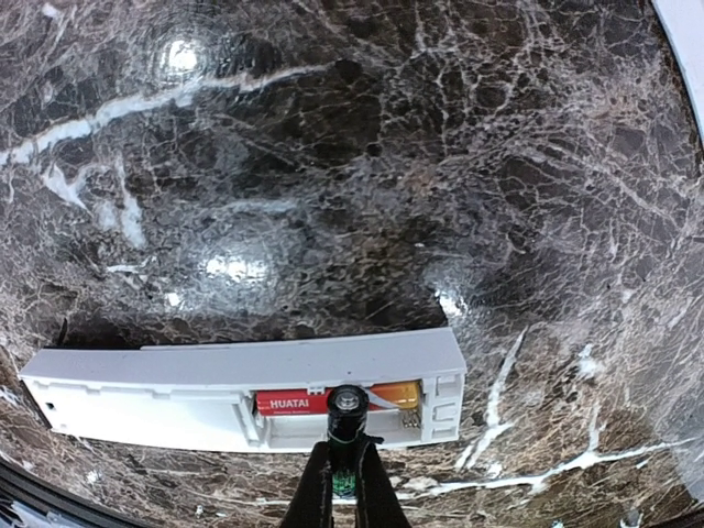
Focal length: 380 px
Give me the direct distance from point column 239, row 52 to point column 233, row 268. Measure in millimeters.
58 mm.
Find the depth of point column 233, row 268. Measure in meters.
0.103 m.
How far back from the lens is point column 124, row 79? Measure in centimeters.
8.2 cm.
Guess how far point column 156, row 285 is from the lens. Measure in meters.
0.106 m.
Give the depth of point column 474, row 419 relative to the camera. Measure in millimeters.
126 mm.
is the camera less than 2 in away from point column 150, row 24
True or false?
False.
